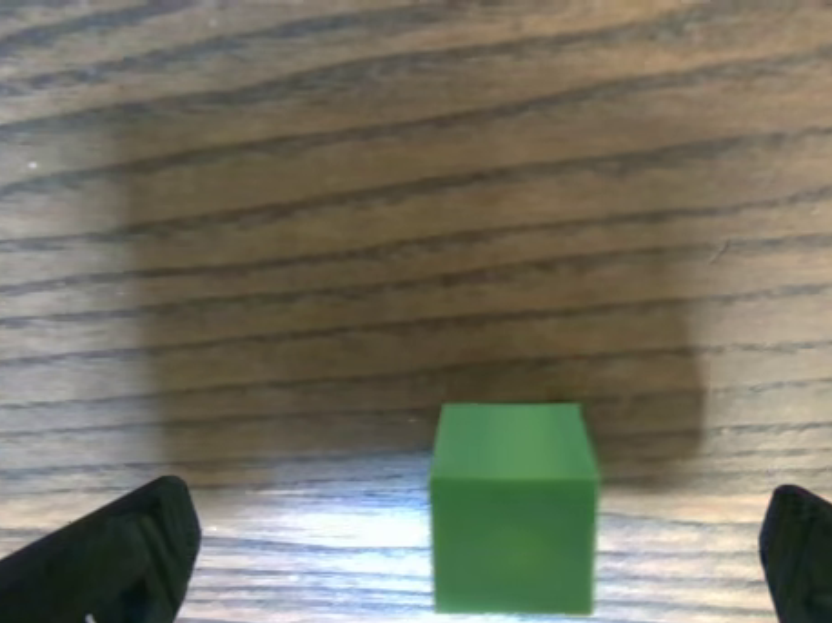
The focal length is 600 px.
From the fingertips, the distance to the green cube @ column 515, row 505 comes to 0.01 meters.
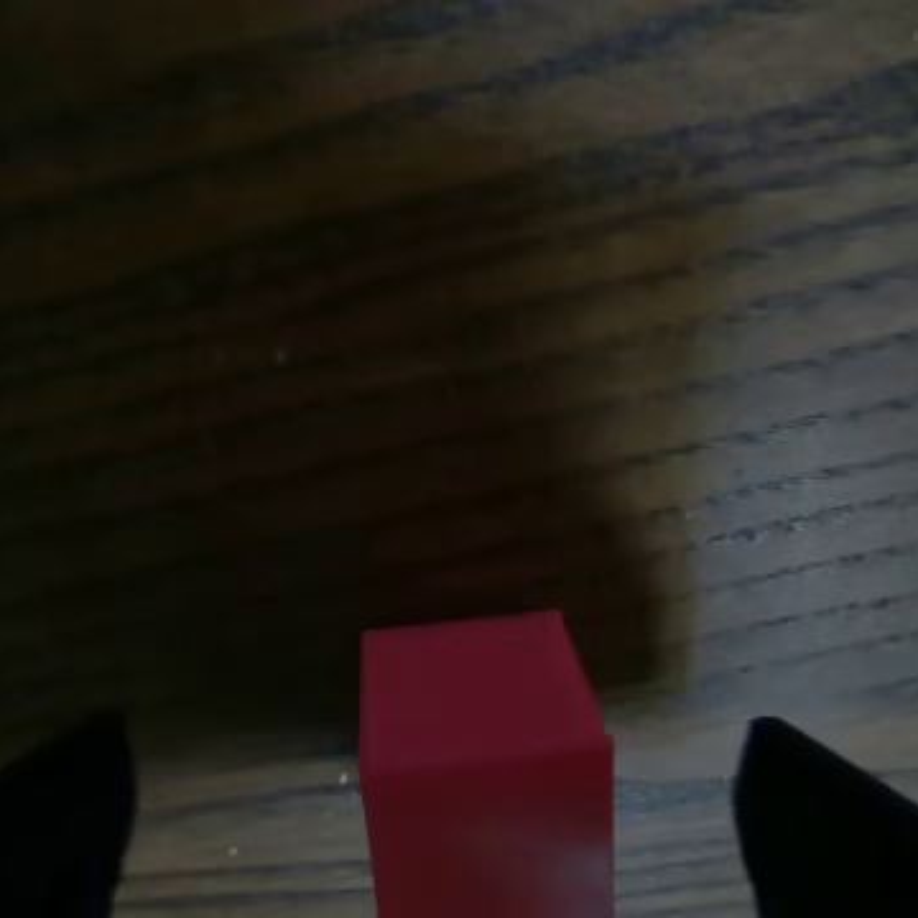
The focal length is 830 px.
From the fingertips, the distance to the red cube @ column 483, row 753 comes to 0.02 meters.
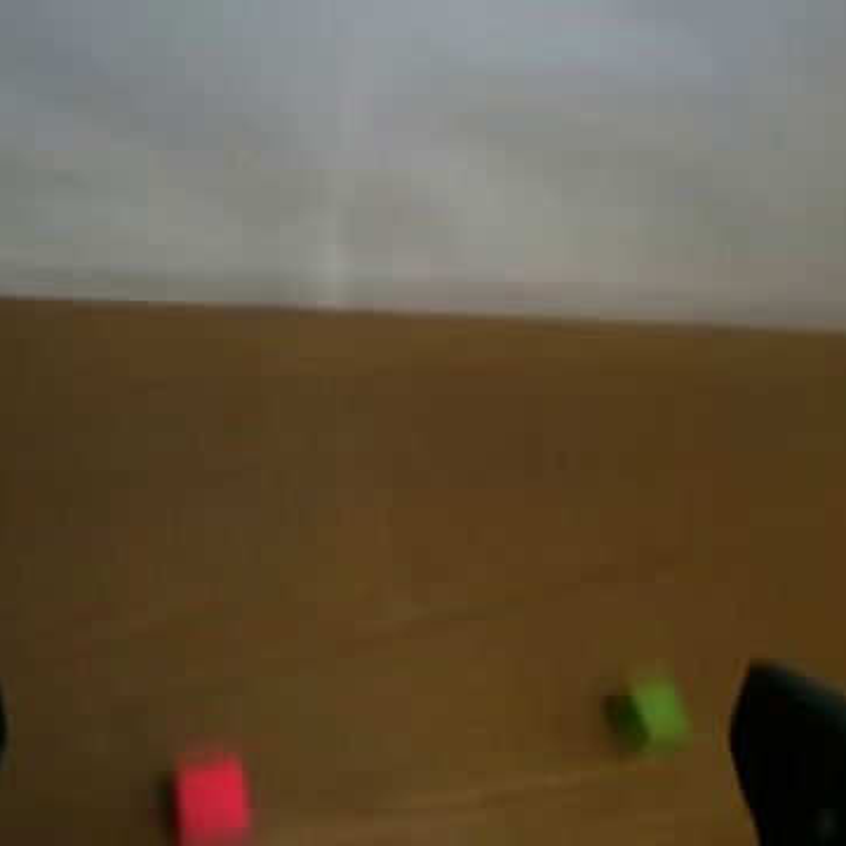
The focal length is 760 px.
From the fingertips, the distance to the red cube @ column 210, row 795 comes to 0.25 meters.
